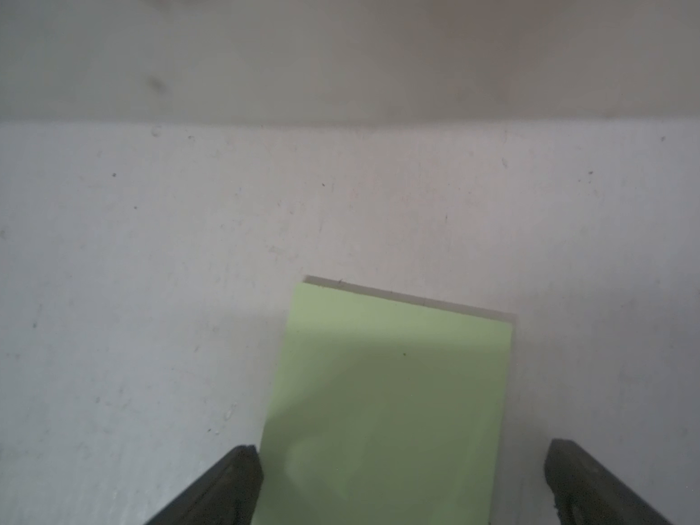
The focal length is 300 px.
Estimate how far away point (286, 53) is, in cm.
12.0
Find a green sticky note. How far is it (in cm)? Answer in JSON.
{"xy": [380, 437], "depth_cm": 9.8}
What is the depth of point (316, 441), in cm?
9.8
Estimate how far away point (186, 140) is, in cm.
11.7
